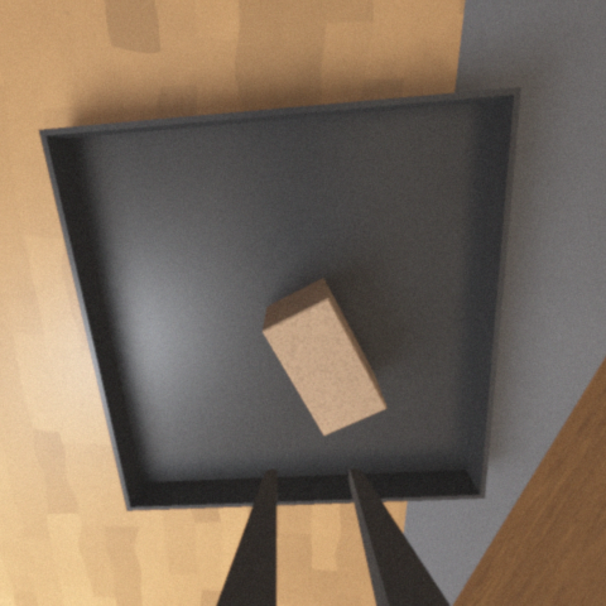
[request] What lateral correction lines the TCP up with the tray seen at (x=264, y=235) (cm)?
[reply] 1.8 cm to the left or so.
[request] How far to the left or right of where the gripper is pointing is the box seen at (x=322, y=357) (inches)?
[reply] 0.4 in to the right, approximately.
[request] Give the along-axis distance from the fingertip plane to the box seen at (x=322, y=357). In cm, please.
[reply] 8.2 cm more.
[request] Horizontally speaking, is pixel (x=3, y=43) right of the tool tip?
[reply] no
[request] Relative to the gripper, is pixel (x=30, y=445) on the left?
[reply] yes
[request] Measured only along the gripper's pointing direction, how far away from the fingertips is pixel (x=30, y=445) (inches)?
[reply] About 5.3 in along the axis.
